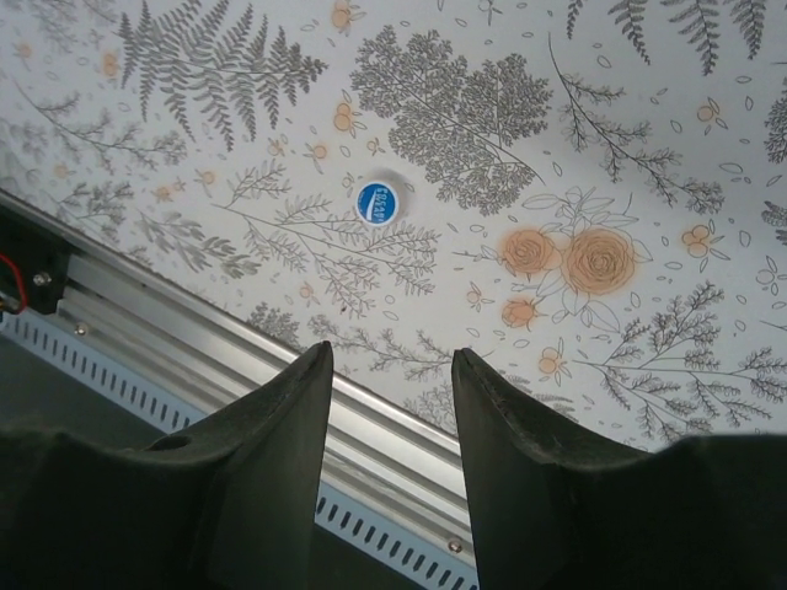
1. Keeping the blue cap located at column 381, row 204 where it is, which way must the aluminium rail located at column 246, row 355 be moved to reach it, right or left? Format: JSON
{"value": "right"}
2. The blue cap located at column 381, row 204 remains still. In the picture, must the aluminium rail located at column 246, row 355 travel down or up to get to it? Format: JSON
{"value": "up"}
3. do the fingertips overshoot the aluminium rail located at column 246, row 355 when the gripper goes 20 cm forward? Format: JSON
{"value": true}
